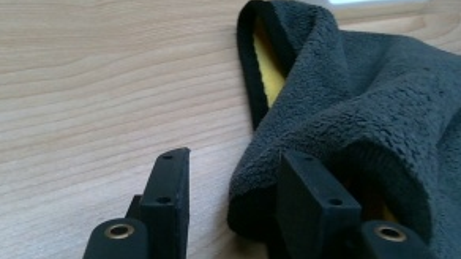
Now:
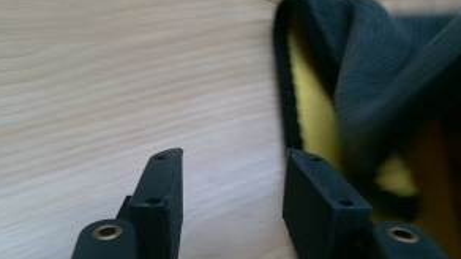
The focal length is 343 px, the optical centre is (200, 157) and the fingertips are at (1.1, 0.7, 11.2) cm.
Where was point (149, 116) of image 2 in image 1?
[183, 126]
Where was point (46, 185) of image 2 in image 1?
[86, 193]
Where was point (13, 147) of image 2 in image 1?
[54, 154]
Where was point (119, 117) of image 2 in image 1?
[154, 127]
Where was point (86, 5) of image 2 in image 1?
[121, 16]
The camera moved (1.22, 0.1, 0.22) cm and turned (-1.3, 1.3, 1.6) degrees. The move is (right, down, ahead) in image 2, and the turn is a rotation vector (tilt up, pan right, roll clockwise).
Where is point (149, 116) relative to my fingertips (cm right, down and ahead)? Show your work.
In image 1: (183, 126)
Lens distortion: small
Corrected for the turn = (183, 126) rotated by (1.3, -1.3, -1.6) degrees = (174, 119)
Parallax in x = 174 − 149 = 25 px
Pixels from centre = 174 − 200 = -26 px
Depth = (focal length × move right − pixels from centre × move ahead) ÷ parallax = (343 × 1.22 − (-26) × 0.22) ÷ 25 = (418.46 − (-5.72)) ÷ 25 = 424.18 ÷ 25 = 17.0 cm
Right of the camera = (x − centre x) × depth ÷ focal length = (149 − 200) × 17.0 ÷ 343 = -2.5 cm
Down from the camera = (y − centre y) × depth ÷ focal length = (116 − 157) × 17.0 ÷ 343 = -2.0 cm
Offset = (right, down, depth) − fingertips = (-2.5, -2.0, 17.0) − (1.1, 0.7, 11.2) = (-3.6, -2.7, 5.8) cm
Between the fingers? no
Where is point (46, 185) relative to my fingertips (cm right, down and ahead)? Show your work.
In image 1: (86, 193)
Lens distortion: small
Corrected for the turn = (86, 193) rotated by (1.3, -1.3, -1.6) degrees = (79, 189)
Parallax in x = 79 − 46 = 33 px
Pixels from centre = 79 − 200 = -121 px
Depth = (focal length × move right − pixels from centre × move ahead) ÷ parallax = (343 × 1.22 − (-121) × 0.22) ÷ 33 = (418.46 − (-26.62)) ÷ 33 = 445.08 ÷ 33 = 13.5 cm
Right of the camera = (x − centre x) × depth ÷ focal length = (46 − 200) × 13.5 ÷ 343 = -6.1 cm
Down from the camera = (y − centre y) × depth ÷ focal length = (185 − 157) × 13.5 ÷ 343 = 1.1 cm
Offset = (right, down, depth) − fingertips = (-6.1, 1.1, 13.5) − (1.1, 0.7, 11.2) = (-7.2, 0.4, 2.3) cm
Between the fingers? no
